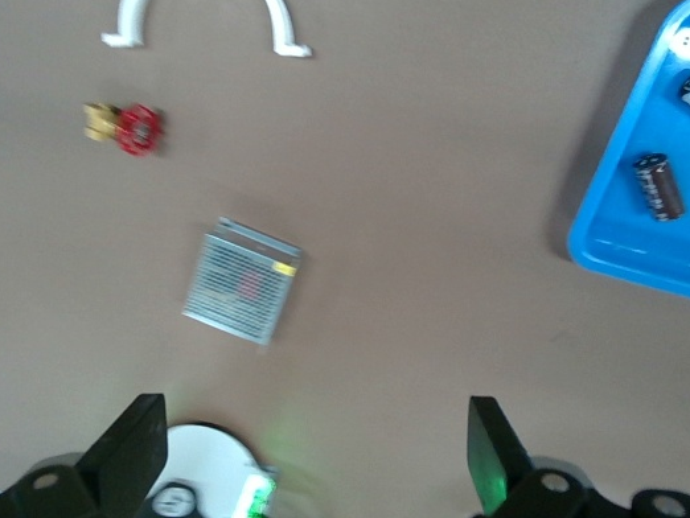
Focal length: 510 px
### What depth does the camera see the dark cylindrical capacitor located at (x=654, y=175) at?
46.9 cm.

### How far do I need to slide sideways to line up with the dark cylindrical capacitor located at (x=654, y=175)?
29.2 cm right.

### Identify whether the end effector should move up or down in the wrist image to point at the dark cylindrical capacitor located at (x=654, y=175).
Up.

